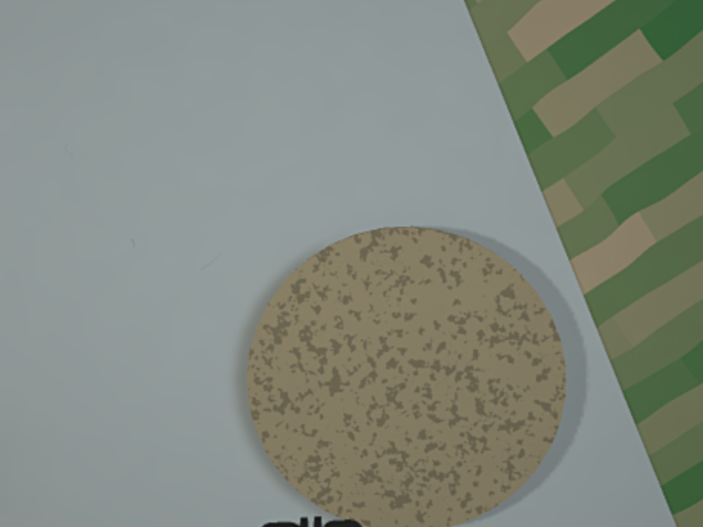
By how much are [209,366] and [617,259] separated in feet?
0.455

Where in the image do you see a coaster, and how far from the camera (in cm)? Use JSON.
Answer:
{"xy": [406, 379], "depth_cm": 20.7}

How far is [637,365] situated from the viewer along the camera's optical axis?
206mm

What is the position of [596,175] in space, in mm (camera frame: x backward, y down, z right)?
(-197, -28, 77)

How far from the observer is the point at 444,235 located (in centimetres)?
19.9

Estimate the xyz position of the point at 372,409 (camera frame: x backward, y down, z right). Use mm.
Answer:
(-210, 48, 7)

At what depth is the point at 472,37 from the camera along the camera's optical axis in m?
0.193

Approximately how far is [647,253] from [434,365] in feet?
0.252

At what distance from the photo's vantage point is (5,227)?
21.2 centimetres

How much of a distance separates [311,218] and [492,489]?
109mm

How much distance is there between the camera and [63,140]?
20.6 centimetres

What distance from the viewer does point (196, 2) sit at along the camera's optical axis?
0.644 feet

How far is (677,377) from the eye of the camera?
0.674 feet

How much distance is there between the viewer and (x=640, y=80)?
192 mm

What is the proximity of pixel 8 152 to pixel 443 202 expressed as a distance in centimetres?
14.1
